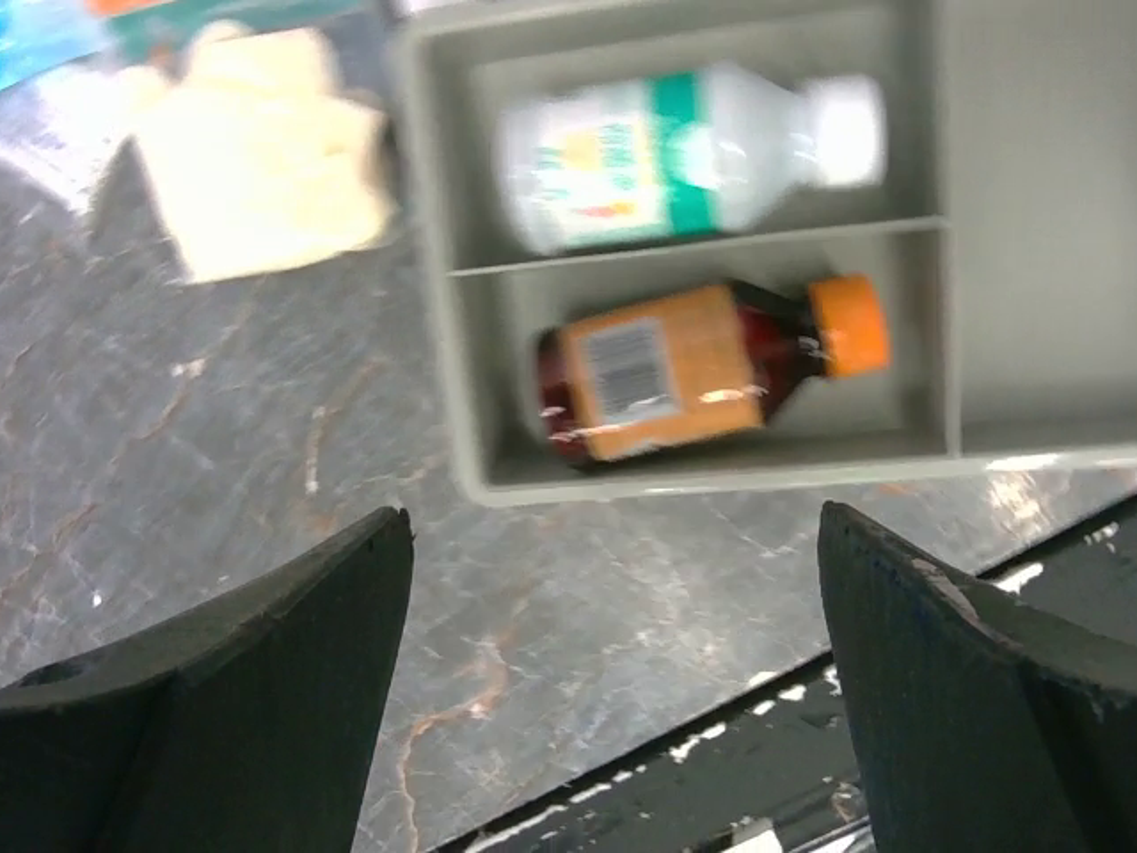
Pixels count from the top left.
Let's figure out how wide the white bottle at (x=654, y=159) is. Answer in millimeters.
Looks like 41 millimeters.
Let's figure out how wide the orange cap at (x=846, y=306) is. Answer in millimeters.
Looks like 18 millimeters.
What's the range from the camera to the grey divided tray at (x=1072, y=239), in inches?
Its depth is about 9.2 inches.
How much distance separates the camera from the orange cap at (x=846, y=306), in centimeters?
21.2 centimeters or so.
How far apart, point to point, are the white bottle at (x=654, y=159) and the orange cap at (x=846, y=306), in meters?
I get 0.066 meters.
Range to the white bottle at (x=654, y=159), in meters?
Around 0.200 meters.
